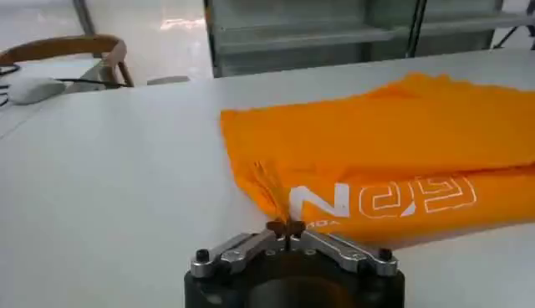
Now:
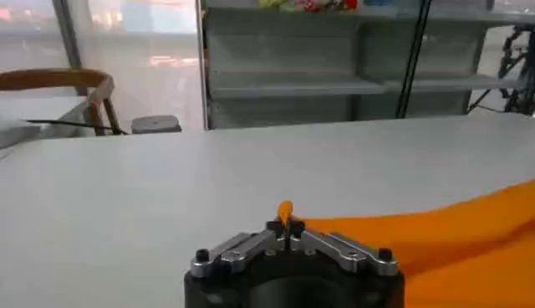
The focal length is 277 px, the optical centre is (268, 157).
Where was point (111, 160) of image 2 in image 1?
[124, 106]
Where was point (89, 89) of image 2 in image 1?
[104, 54]
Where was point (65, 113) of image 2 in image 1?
[84, 73]
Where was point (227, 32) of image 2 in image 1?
out of view
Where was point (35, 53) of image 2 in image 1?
[51, 22]
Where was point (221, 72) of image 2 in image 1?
[226, 28]
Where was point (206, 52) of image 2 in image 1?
[210, 10]
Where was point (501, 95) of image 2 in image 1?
[528, 34]
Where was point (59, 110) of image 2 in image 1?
[79, 71]
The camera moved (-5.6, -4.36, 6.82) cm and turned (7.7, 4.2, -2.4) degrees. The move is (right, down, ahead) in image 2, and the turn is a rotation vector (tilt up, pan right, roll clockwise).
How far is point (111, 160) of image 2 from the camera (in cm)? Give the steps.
Match in image 1: (124, 106)
Lens distortion: small
Corrected for the turn = (124, 106) rotated by (-7.7, -4.2, 2.4) degrees = (102, 136)
Disparity in y = 136 - 160 = -24 px
Pixels from centre = 136 - 157 = -21 px
Depth = (focal length * move down - pixels from centre * move ahead) / disparity = (277 * (-4.36) - (-21) * 6.82) / (-24) = (-1207.72 - (-143.22)) / (-24) = -1064.5 / (-24) = 44.4 cm
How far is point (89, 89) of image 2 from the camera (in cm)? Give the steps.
Match in image 1: (104, 54)
Lens distortion: small
Corrected for the turn = (104, 54) rotated by (-7.7, -4.2, 2.4) degrees = (87, 84)
Disparity in y = 84 - 89 = -5 px, too small to triangulate
Depth ~ 154.8 cm
